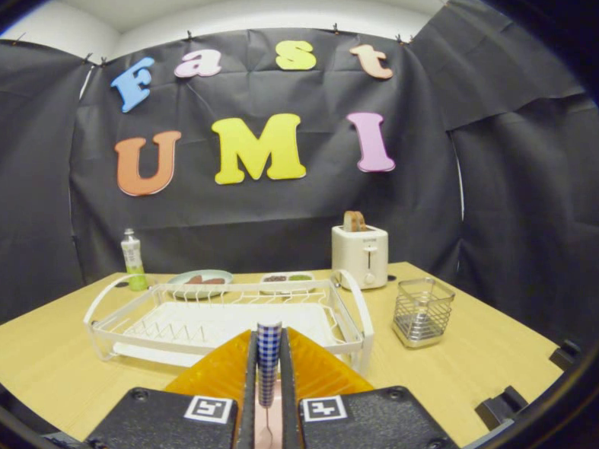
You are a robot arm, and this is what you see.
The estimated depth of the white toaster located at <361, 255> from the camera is 595 mm.
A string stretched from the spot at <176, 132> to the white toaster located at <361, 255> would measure 852 mm.
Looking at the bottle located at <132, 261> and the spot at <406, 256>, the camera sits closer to the bottle located at <132, 261>.
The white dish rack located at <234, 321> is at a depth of 429 mm.
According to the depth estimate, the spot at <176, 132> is 829 mm from the camera.
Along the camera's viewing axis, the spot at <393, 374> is 254 mm out.
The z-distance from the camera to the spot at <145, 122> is 801 mm.
